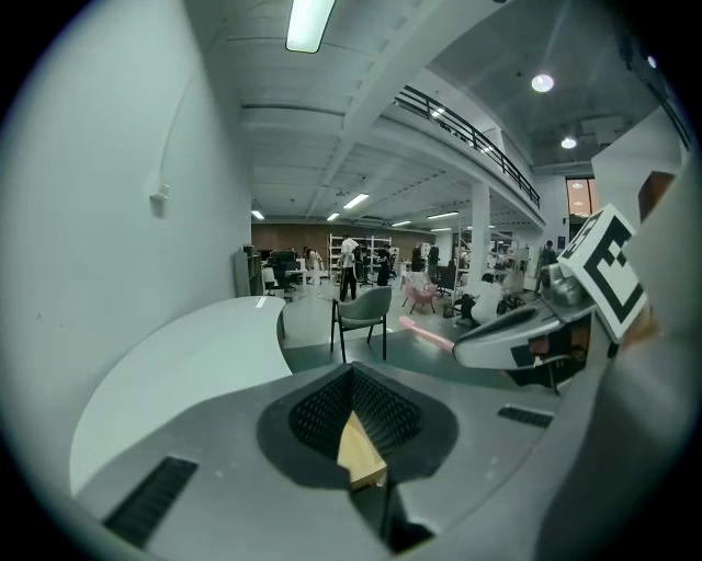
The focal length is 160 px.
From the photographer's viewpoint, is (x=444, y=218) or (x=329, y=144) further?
(x=444, y=218)

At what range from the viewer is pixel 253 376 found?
348mm

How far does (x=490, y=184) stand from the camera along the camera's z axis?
2.306 m

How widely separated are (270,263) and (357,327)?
119.12 inches

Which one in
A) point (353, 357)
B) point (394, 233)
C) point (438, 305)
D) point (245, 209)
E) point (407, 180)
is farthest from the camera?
point (394, 233)

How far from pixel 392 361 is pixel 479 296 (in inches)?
65.67

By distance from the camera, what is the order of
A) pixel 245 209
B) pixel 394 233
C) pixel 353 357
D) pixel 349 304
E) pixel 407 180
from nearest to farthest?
pixel 349 304 < pixel 353 357 < pixel 245 209 < pixel 407 180 < pixel 394 233

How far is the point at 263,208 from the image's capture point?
4.355 meters

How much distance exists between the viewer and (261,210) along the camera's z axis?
172.30 inches

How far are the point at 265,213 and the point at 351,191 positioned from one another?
2593 mm

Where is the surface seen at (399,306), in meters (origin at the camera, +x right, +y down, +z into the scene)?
(1.163, 0.549, 3.777)

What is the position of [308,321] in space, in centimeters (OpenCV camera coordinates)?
(-72.2, 68.1, 282.4)

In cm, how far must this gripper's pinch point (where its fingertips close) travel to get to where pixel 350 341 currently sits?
192.6

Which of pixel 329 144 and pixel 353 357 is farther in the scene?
pixel 329 144

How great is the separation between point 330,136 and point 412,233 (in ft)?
13.384

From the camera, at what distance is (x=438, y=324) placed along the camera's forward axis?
8.254 ft

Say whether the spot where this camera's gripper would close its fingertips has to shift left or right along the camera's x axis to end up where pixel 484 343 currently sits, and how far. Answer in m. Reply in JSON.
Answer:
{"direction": "right", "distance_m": 0.104}

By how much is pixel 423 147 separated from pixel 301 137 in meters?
1.624

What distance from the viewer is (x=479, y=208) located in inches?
94.33

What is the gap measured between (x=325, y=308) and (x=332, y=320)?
2063mm

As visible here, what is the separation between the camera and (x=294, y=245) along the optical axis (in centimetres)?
485.1

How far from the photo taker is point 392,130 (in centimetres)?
150.3

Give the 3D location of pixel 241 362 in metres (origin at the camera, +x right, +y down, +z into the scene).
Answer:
(-0.302, 0.222, 0.392)

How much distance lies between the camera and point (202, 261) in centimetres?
87.1

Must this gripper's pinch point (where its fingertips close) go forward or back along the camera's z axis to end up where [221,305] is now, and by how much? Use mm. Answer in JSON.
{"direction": "forward", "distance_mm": 699}

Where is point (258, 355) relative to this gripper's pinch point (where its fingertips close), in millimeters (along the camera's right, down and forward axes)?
(-279, 163, 324)

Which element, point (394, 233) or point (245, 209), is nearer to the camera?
point (245, 209)
